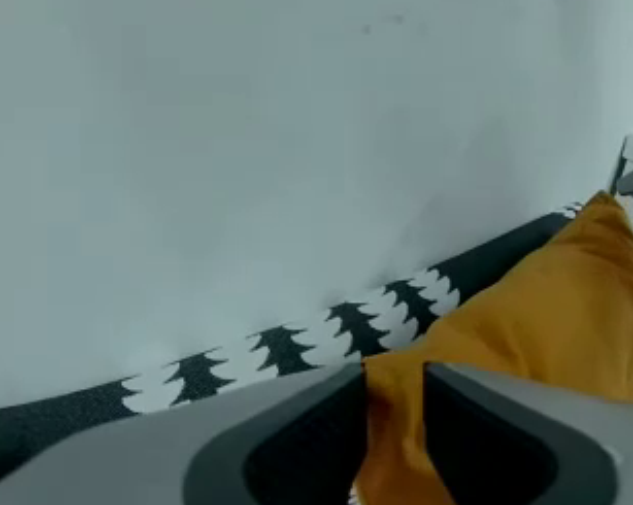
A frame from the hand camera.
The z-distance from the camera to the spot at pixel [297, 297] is twenty-nine centimetres.
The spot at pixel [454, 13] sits twenty-five centimetres from the camera.
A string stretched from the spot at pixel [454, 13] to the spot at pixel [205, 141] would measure twenty-seven centimetres.
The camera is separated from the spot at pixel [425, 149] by thirty centimetres.
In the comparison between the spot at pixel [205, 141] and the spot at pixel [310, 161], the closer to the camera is the spot at pixel [205, 141].
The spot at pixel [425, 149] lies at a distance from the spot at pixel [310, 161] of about thirteen centimetres.
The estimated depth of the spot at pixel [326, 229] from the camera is twenty-nine centimetres.
